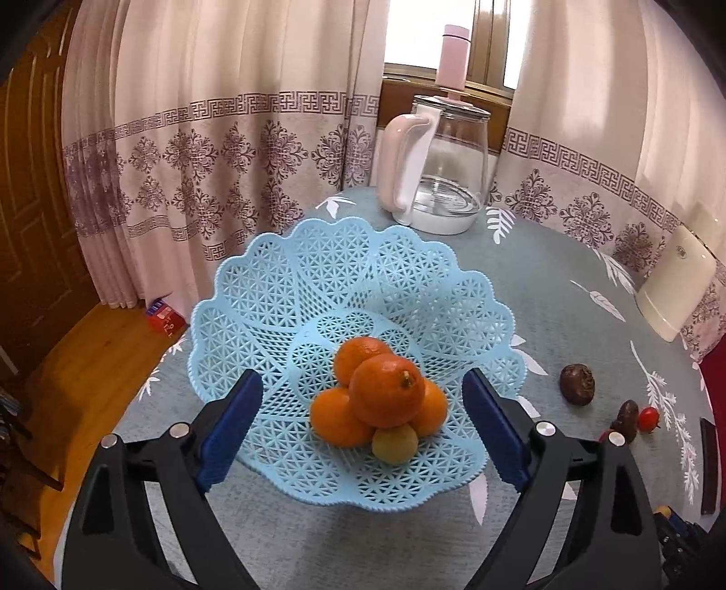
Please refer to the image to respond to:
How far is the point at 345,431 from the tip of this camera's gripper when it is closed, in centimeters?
4.1

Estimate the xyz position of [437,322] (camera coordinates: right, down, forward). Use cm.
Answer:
(6.5, 2.0, 22.9)

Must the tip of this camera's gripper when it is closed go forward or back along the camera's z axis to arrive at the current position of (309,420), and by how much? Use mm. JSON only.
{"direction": "forward", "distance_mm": 36}

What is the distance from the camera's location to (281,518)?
11.7cm

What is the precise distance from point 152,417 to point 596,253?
2.278ft

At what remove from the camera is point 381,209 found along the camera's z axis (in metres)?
0.414

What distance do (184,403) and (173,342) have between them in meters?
1.121

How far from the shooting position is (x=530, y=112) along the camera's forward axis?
35.4 centimetres

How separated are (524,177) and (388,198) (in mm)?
328

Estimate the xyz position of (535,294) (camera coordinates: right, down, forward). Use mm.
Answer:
(215, -4, 296)

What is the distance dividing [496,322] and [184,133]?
93.7cm

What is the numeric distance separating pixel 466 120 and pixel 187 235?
2.900 ft

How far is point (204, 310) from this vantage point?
0.154 m

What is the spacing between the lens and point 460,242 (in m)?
0.371

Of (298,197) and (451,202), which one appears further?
(298,197)

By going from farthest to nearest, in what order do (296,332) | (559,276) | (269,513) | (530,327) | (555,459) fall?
(559,276) > (530,327) > (296,332) > (269,513) > (555,459)

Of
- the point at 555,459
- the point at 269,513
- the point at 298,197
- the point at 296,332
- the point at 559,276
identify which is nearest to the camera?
the point at 555,459

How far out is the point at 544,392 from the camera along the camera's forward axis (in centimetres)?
19.7

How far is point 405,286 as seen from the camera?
0.811 feet

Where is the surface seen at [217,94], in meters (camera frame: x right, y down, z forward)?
(-0.338, -0.480, 0.464)

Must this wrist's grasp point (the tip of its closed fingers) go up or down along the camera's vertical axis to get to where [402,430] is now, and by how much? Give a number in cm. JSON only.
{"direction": "down", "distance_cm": 3.6}

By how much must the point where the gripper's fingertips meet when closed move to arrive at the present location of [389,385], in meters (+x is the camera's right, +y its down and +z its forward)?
(0.014, 0.007, -0.003)

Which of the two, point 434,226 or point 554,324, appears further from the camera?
point 434,226

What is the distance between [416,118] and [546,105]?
1.071 feet

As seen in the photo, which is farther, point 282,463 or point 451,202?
point 451,202

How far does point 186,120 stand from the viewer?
1.966 ft

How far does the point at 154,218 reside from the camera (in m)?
0.837
